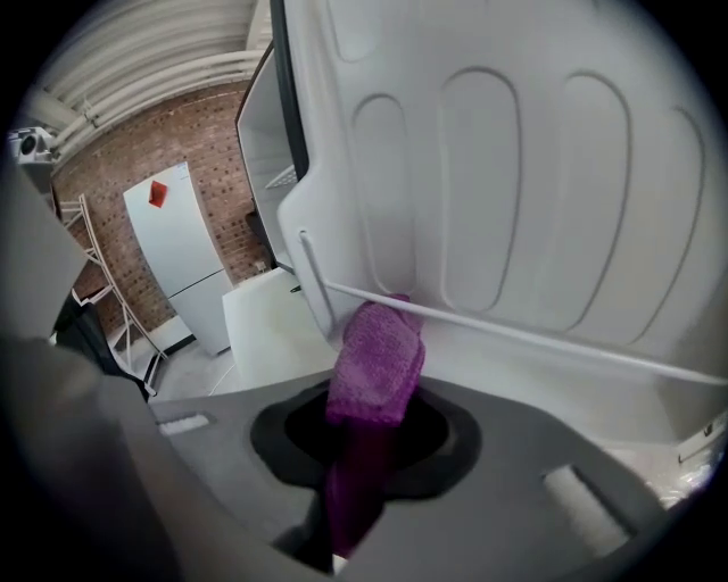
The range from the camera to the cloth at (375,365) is 8.1 centimetres.
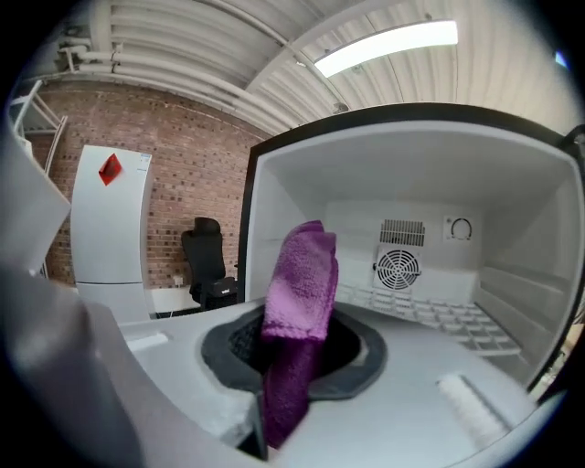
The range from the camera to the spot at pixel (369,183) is 16.6 centimetres.
